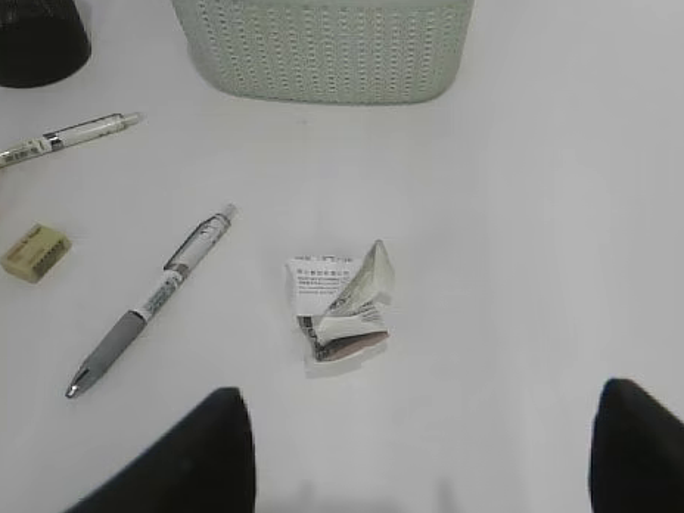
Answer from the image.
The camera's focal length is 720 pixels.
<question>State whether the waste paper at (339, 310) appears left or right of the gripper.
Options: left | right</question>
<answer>left</answer>
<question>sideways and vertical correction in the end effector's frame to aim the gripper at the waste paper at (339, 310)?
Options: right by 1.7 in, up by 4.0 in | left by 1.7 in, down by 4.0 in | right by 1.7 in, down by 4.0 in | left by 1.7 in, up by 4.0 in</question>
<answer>left by 1.7 in, down by 4.0 in</answer>
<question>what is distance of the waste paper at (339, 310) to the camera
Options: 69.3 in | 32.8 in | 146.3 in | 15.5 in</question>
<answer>15.5 in</answer>
